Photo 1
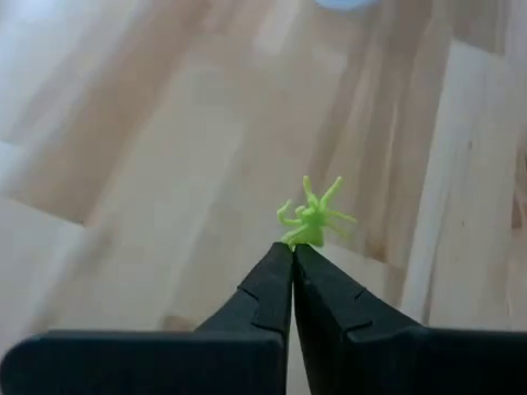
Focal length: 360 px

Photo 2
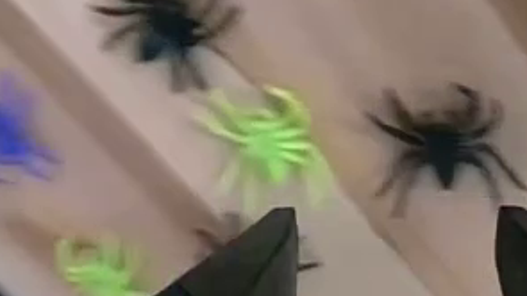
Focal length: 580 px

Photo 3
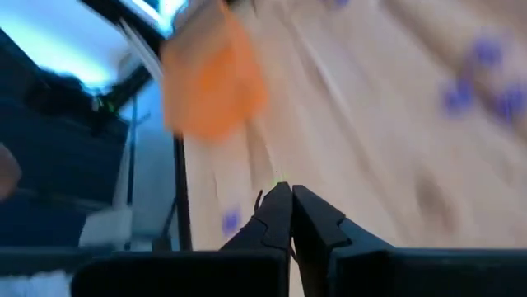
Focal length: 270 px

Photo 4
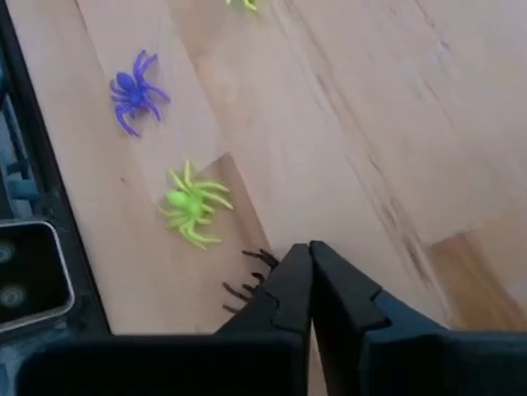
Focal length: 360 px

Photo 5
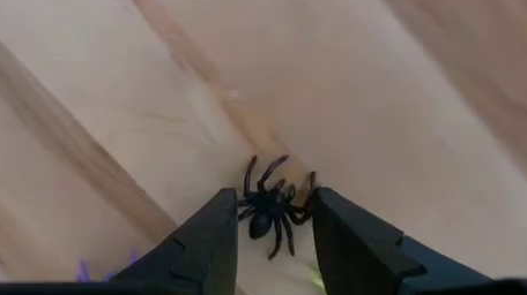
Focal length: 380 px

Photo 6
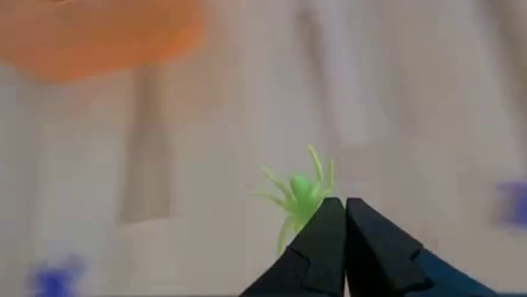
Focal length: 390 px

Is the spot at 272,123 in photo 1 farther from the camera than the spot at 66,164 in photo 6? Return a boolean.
False
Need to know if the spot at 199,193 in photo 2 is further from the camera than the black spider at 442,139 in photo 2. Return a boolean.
True
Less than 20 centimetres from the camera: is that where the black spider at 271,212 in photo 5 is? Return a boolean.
True
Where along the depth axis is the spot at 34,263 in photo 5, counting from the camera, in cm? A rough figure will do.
13
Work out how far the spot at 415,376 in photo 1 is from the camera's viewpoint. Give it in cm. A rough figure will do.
4
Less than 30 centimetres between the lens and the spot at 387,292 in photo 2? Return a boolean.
True
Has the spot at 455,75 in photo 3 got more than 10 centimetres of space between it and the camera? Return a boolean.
True
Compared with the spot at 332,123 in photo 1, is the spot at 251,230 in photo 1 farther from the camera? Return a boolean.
False
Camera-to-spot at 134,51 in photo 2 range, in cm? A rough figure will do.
14
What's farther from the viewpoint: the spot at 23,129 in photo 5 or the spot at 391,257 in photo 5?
spot at 23,129 in photo 5
